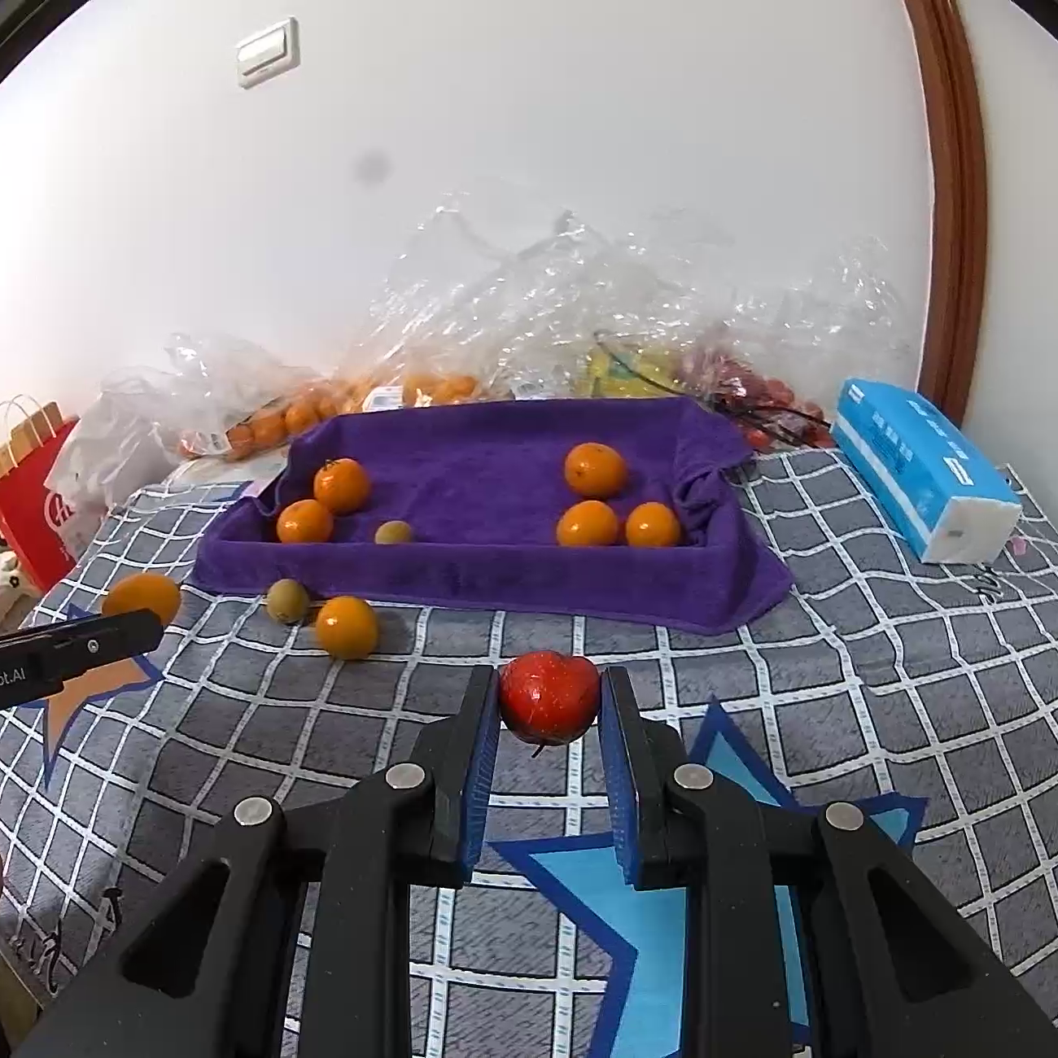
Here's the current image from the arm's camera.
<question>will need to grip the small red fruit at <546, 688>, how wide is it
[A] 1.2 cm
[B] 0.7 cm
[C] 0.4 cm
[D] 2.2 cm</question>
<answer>D</answer>
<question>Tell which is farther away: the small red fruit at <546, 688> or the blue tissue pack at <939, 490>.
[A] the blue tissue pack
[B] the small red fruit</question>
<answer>A</answer>
